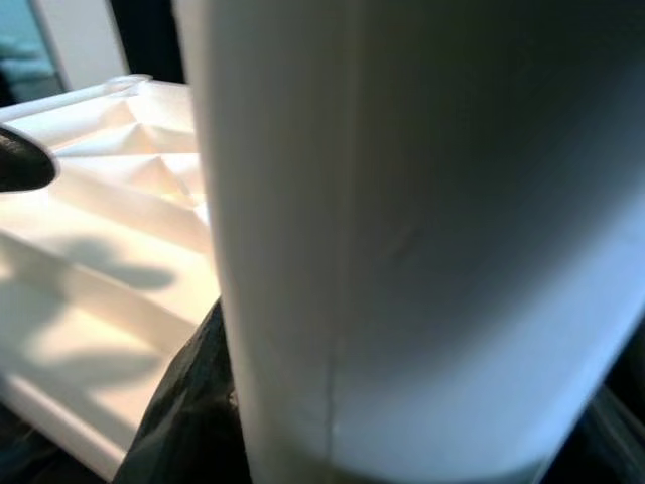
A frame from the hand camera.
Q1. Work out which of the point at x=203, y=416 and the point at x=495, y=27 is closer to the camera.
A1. The point at x=495, y=27.

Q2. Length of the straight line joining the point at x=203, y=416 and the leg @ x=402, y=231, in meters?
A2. It comes to 0.040 metres.

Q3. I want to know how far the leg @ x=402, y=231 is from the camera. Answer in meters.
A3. Somewhere near 0.045 metres.

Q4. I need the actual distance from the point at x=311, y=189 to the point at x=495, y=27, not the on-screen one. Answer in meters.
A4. approx 0.023 metres

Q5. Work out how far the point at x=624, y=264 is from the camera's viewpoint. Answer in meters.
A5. I'd say 0.055 metres.

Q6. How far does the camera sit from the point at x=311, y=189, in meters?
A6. The camera is 0.045 metres from the point at x=311, y=189.

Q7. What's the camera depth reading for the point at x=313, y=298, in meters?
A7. The camera is 0.051 metres from the point at x=313, y=298.

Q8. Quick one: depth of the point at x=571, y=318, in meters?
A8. Maybe 0.054 metres.

